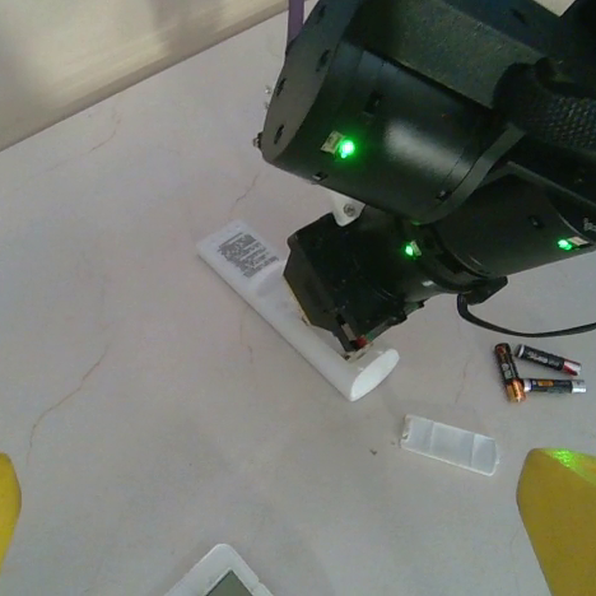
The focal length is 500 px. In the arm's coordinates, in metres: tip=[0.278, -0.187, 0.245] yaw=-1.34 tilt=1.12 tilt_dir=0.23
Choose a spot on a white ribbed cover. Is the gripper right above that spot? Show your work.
White ribbed cover: pixel (450, 443)
Where the gripper would land: below the picture
Offset right in the picture ~ 0.116 m
Offset up in the picture ~ 0.093 m
Picture right, in the arm's axes = (cos(yaw), sin(yaw)) = (cos(-1.34), sin(-1.34)) = (0.229, -0.973)
Picture up, in the arm's axes = (-sin(yaw), cos(yaw)) = (0.973, 0.229)
Move = offset right * picture right + offset up * picture up = 0.116 * (0.229, -0.973) + 0.093 * (0.973, 0.229) = (0.117, -0.092) m
Goal = tip + move = (0.278, -0.187) + (0.117, -0.092) = (0.395, -0.279) m
Length of the move = sqrt(0.117**2 + (-0.092)**2) = 0.149 m
Lined up (within 0.02 m)? 0.149 >= 0.02, so no
